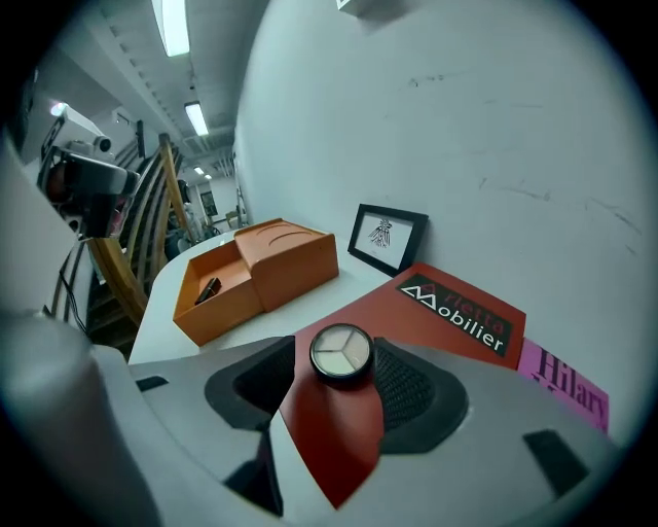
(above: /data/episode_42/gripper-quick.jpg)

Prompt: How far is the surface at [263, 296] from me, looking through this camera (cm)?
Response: 21

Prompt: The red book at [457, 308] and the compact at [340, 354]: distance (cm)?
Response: 14

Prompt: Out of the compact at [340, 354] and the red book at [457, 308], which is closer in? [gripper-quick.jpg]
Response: compact

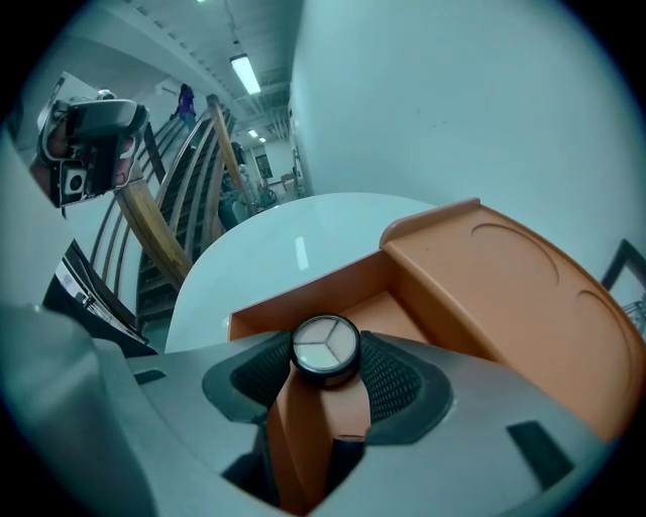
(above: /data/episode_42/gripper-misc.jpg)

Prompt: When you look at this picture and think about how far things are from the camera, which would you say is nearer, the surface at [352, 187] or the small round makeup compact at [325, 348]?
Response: small round makeup compact at [325, 348]

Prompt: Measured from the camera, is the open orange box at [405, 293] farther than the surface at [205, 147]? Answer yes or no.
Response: No.

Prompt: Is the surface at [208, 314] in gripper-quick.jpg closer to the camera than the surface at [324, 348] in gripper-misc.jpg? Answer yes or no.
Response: No.

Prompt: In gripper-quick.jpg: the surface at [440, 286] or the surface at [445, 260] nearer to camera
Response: surface at [440, 286]

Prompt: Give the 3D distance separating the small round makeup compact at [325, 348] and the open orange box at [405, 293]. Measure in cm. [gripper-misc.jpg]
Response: 8

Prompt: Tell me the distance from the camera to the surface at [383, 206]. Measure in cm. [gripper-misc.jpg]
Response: 34

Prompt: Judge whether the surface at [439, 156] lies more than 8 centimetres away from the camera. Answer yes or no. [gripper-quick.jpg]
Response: Yes.

